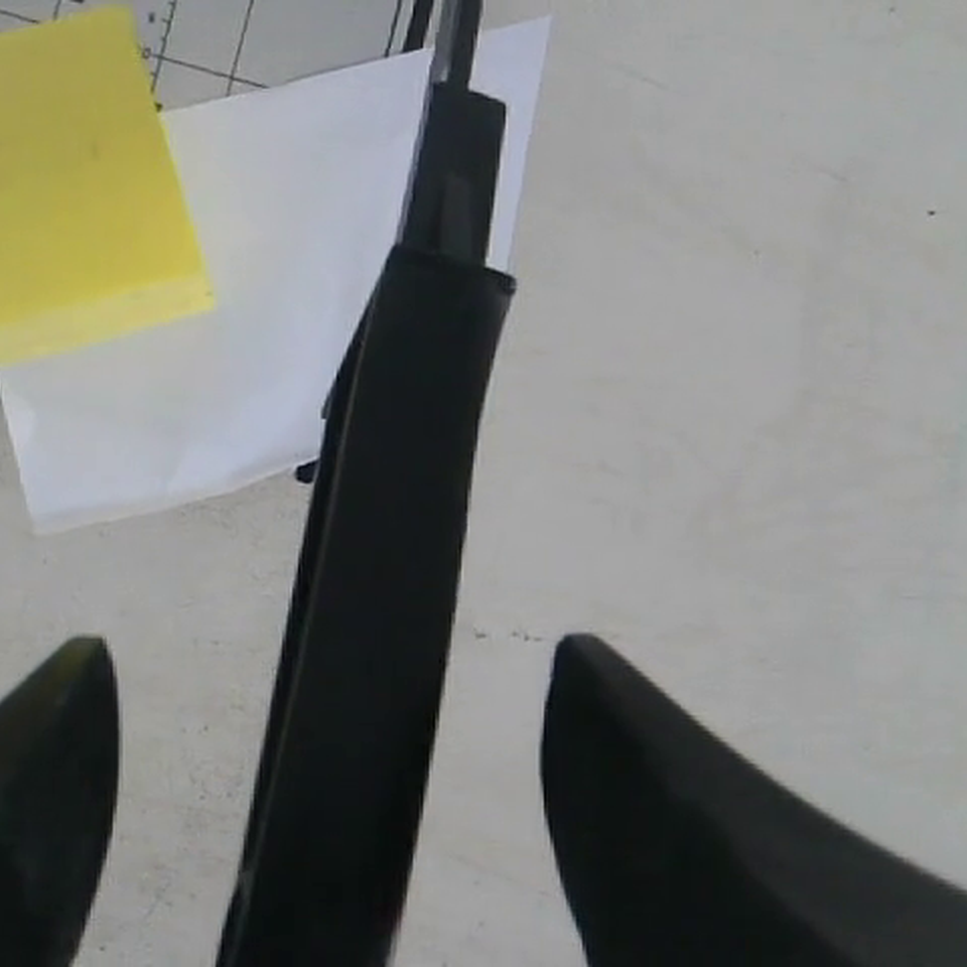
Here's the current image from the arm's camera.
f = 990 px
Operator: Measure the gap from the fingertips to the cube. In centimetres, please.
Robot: 13.5
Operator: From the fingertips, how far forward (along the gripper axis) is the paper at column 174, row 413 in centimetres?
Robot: 15.8
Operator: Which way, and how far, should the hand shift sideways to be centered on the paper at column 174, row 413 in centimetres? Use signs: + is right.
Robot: -4.3
